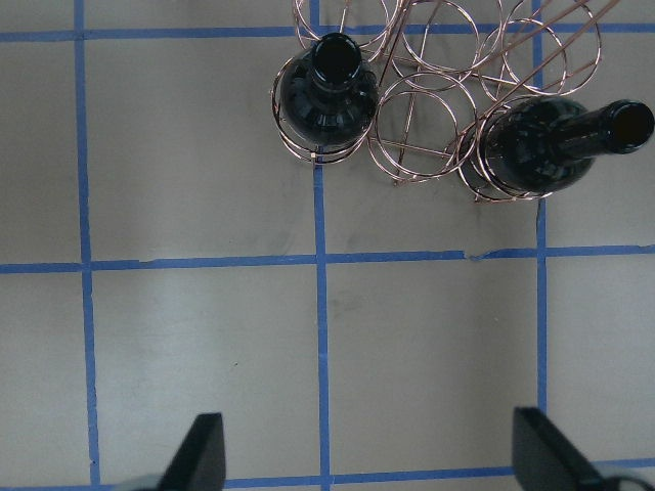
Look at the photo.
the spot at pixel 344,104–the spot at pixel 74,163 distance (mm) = 328
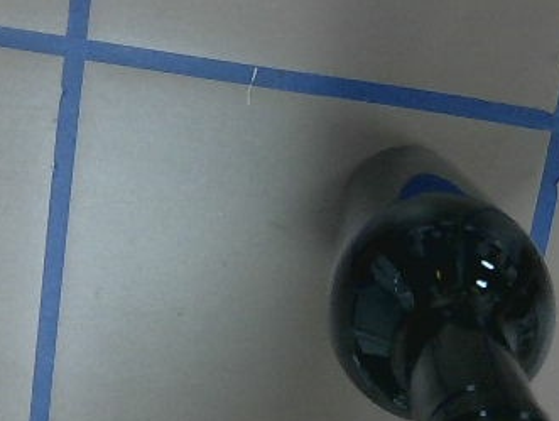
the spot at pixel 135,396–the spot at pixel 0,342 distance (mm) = 75
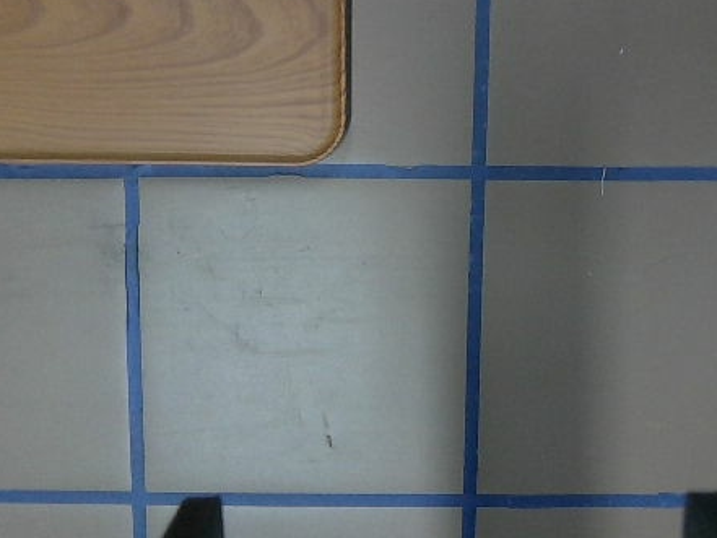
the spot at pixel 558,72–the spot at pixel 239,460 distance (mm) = 356
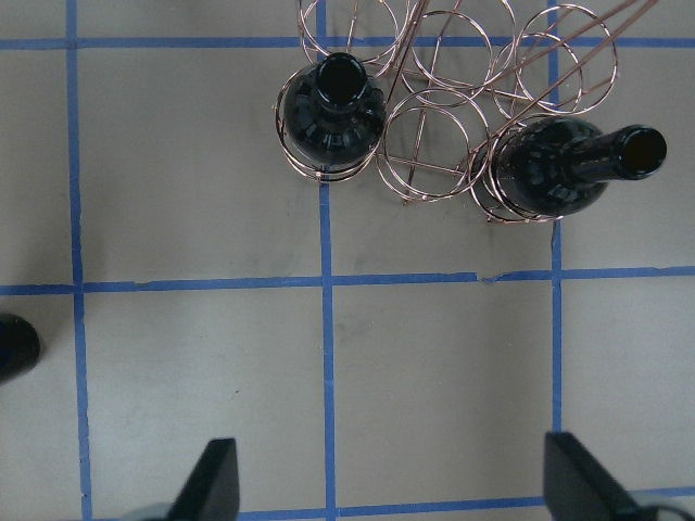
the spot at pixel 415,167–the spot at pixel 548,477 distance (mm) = 398
